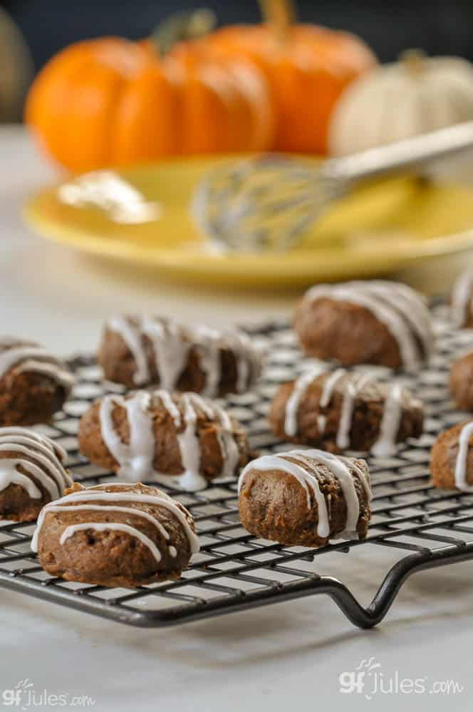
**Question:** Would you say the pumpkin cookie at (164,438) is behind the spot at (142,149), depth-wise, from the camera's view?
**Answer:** no

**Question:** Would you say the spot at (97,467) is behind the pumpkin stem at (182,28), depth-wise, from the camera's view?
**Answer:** no

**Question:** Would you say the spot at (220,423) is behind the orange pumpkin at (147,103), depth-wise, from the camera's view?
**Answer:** no

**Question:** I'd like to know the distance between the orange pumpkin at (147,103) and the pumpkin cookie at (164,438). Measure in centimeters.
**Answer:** Somewhere around 41.5 cm.

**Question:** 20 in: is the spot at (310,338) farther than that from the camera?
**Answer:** yes

